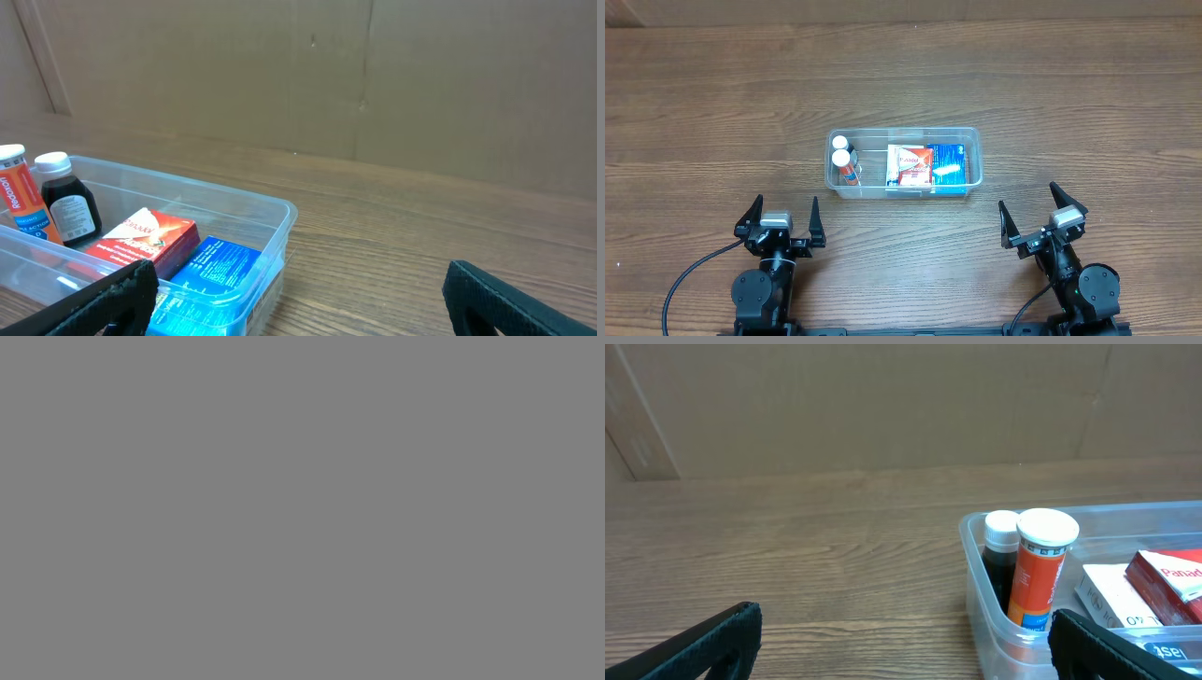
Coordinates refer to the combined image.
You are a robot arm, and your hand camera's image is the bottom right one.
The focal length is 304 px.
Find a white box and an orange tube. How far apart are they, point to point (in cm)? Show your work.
White box: at (1114, 596), depth ~ 25.4 cm
Orange tube: at (1039, 567), depth ~ 18.1 cm
Difference in the image plane ~ 10.3 cm
Depth difference = 25.4 - 18.1 = 7.3 cm
Total distance = sqrt(difference in the image plane**2 + depth difference**2) = sqrt(10.3**2 + 7.3**2) = 12.6 cm
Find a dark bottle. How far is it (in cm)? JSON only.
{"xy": [998, 555], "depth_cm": 22.7}
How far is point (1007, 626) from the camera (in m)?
0.169
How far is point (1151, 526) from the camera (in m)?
0.274
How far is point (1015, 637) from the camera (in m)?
0.164
